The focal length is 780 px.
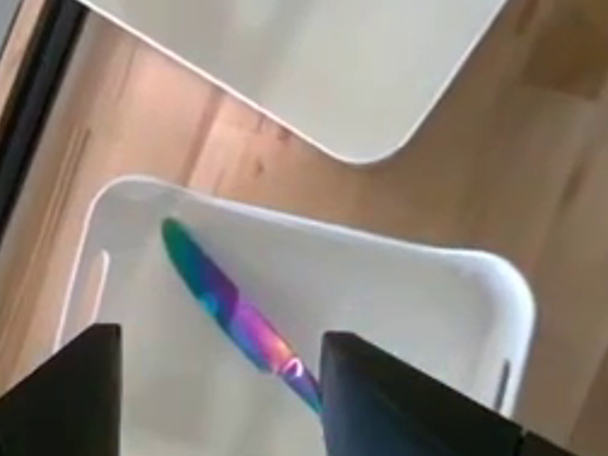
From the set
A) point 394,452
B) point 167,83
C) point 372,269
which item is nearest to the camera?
point 394,452

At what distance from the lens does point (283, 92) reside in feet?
1.40

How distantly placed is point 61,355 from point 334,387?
3.4cm

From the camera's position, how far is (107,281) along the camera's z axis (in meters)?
0.38

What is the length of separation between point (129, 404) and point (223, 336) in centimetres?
6.2

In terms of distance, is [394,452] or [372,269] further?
[372,269]

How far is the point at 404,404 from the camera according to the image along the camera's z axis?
0.274ft

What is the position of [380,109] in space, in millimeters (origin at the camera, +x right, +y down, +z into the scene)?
(37, -60, 417)

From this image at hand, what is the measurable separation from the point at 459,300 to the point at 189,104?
0.578 ft

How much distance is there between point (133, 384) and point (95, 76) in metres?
0.18

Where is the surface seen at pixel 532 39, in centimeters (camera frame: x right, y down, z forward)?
(10.9, -9.3, 41.6)

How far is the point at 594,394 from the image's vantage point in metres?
0.40

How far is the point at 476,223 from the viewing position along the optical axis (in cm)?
41.2

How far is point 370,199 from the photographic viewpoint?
419 mm

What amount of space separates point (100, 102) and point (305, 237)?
0.15 meters

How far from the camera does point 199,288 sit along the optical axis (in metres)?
0.40

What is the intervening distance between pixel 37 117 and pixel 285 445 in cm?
23.2

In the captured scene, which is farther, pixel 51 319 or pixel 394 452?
pixel 51 319

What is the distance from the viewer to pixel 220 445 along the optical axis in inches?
16.30

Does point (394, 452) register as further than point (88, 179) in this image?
No

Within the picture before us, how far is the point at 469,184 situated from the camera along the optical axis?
414mm

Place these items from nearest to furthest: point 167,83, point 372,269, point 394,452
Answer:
point 394,452, point 372,269, point 167,83

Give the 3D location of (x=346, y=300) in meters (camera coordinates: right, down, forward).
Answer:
(0.020, 0.037, 0.410)
